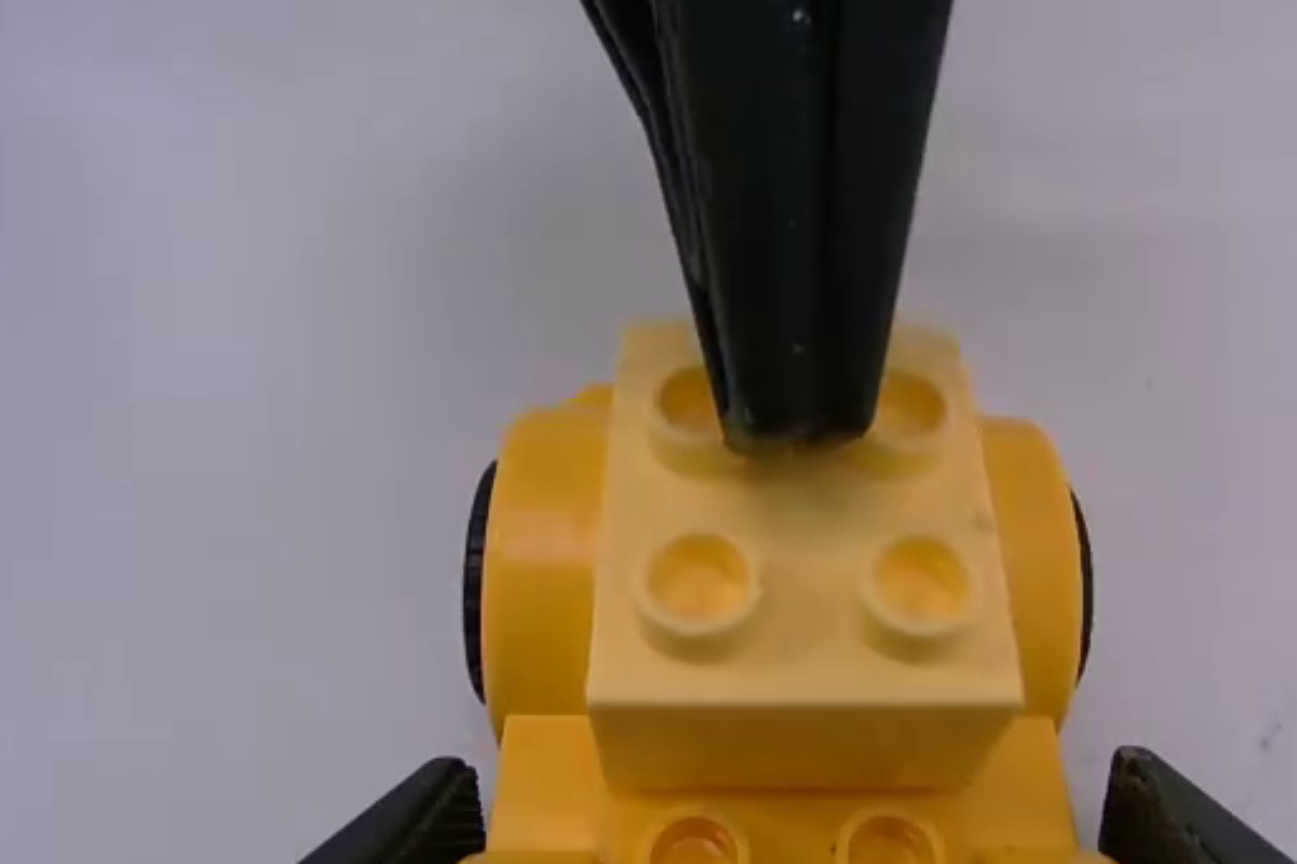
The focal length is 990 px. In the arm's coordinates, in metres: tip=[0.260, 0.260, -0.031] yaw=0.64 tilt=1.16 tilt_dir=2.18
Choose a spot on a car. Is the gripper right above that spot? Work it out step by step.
Car: pixel (547, 562)
Spot straight below the gripper: (788, 812)
Offset right in the picture ~ -0.023 m
Offset up in the picture ~ 0.015 m
Picture right, in the arm's axes = (cos(yaw), sin(yaw)) = (cos(0.64), sin(0.64)) = (0.802, 0.597)
Picture up, in the arm's axes = (-sin(yaw), cos(yaw)) = (-0.597, 0.802)
Move = offset right * picture right + offset up * picture up = -0.023 * (0.802, 0.597) + 0.015 * (-0.597, 0.802) = (-0.027, -0.002) m
Target = tip + move = (0.260, 0.260) + (-0.027, -0.002) = (0.233, 0.258) m
Length of the move = sqrt((-0.027)**2 + (-0.002)**2) = 0.027 m
Lined up (within 0.02 m)? 0.027 >= 0.02, so no
